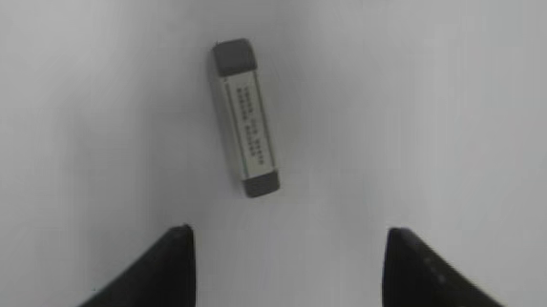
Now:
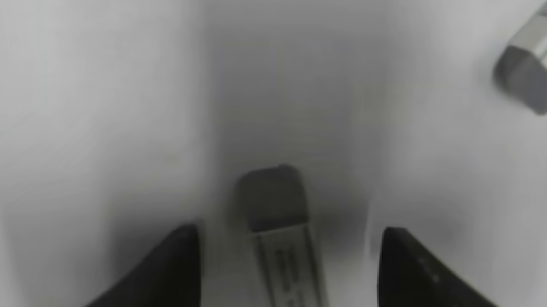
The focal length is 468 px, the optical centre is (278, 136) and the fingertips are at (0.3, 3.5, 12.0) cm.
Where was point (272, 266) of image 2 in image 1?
[235, 100]
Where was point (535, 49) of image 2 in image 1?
out of view
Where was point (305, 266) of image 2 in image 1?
[256, 101]
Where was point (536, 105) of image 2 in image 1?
out of view
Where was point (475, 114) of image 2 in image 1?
[357, 1]
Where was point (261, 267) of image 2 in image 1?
[227, 100]
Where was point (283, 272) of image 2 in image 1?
[241, 105]
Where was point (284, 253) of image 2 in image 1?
[242, 91]
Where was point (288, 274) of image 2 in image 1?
[245, 106]
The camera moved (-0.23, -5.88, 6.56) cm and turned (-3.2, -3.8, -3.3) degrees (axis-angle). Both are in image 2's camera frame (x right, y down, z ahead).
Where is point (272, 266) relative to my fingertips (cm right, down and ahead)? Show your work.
Match in image 1: (235, 100)
Lens distortion: small
Corrected for the turn = (235, 100) rotated by (3.2, 3.8, 3.3) degrees = (269, 72)
Disparity in y = 72 - 266 = -194 px
Pixels from centre = 72 - 136 = -64 px
Depth = (focal length * move down - pixels from centre * move ahead) / disparity = (468 * (-5.88) - (-64) * 6.56) / (-194) = (-2751.84 - (-419.84)) / (-194) = -2332 / (-194) = 12.0 cm
Right of the camera = (x - centre x) * depth / focal length = (272 - 278) * 12.0 / 468 = -0.2 cm
Down from the camera = (y - centre y) * depth / focal length = (266 - 136) * 12.0 / 468 = 3.3 cm
From the fingertips = (right, down, depth) - fingertips = (-0.2, 3.3, 12.0) - (0.3, 3.5, 12.0) = (-0.5, -0.2, 0.0) cm
Between the fingers? yes
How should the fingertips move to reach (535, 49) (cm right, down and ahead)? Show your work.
Match in image 1: out of view, so can't triangulate
Estimated depth ~ 10.9 cm
Right of the camera = (x - centre x) * depth / focal length = (535 - 278) * 10.9 / 468 = 6.0 cm
Down from the camera = (y - centre y) * depth / focal length = (49 - 136) * 10.9 / 468 = -2.0 cm
From the fingertips = (right, down, depth) - fingertips = (6.0, -2.0, 10.9) - (0.3, 3.5, 12.0) = (5.7, -5.5, -1.1) cm
Between the fingers? no
